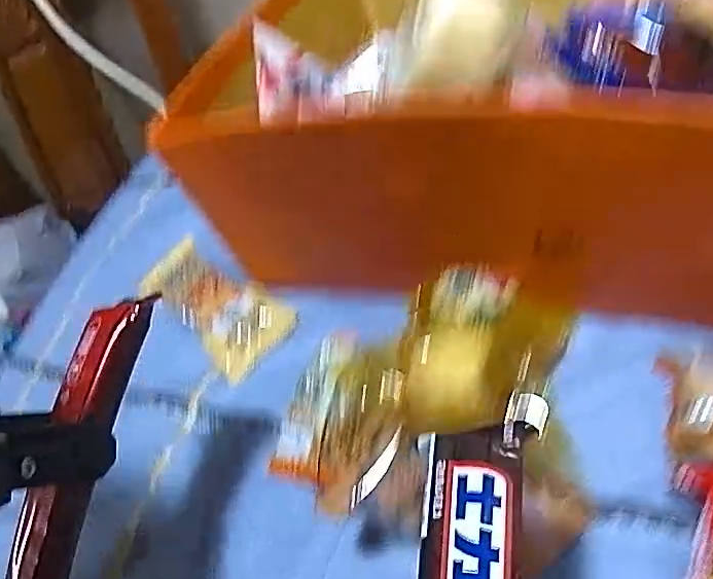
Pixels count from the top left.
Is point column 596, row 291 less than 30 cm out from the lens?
yep

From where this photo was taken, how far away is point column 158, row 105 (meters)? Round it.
Point column 158, row 105 sits about 0.60 m away.

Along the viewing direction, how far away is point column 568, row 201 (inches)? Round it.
That's 8 in.

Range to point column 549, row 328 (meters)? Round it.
Approximately 0.26 m.

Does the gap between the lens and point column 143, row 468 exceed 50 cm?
nope

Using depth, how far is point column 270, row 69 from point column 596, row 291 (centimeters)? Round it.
Best guess: 17 cm.

